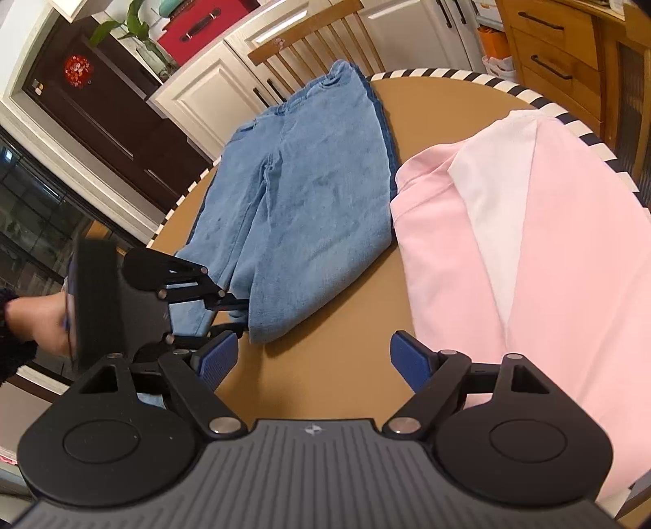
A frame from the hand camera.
### Guess how far the wooden chair seen at (308, 48) is from the lens. [inches]
~36.0 inches

### Measure the straight-line distance from the wooden chair seen at (308, 48) to the spot at (212, 106). [inches]
~19.6 inches

### camera to the spot at (290, 301) distance pls
[inches]
~11.6 inches

### the depth at the spot at (173, 86)? [inches]
~40.8 inches

### Work out how far the spot at (80, 200) is from the camera's viewpoint. [inches]
~68.5 inches

### From the camera's point of view, is the spot at (207, 110) or the spot at (98, 103) farther away?
the spot at (98, 103)

### What's the depth to the spot at (435, 285)? [inches]
~8.1 inches

